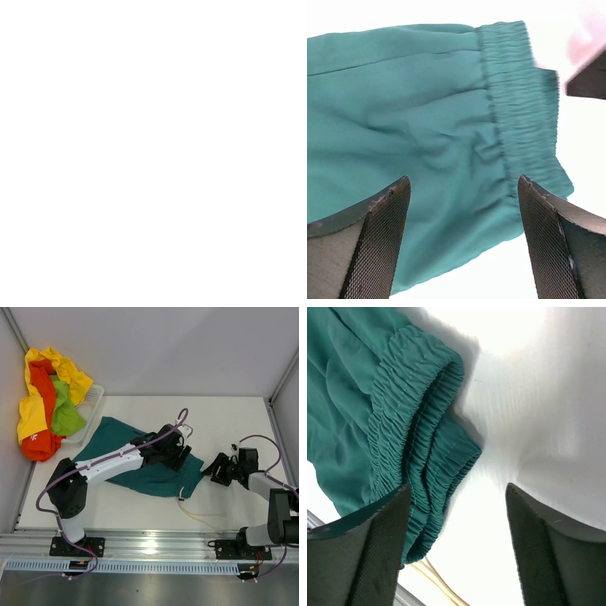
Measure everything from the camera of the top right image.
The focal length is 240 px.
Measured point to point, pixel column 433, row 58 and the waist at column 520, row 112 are 99 millimeters apart.
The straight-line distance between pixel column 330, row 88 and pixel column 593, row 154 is 290 millimeters.
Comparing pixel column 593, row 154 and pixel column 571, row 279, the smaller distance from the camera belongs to pixel column 571, row 279.
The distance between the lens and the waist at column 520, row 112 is 233 millimeters.
